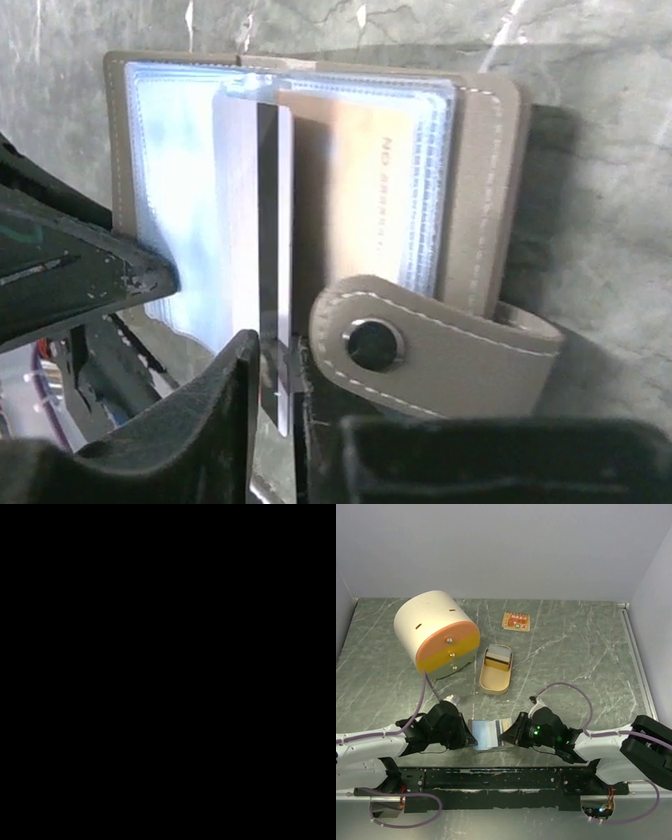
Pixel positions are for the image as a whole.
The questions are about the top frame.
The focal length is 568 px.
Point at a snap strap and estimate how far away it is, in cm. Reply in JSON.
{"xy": [440, 344], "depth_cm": 10.7}
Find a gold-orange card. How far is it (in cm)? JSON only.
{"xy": [362, 187], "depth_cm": 12.4}
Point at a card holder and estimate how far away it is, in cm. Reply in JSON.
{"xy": [464, 187], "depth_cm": 10.5}
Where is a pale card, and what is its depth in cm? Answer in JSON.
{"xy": [249, 226], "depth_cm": 15.6}
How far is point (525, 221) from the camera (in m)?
0.110
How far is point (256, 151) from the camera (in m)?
0.146
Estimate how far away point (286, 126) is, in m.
0.133
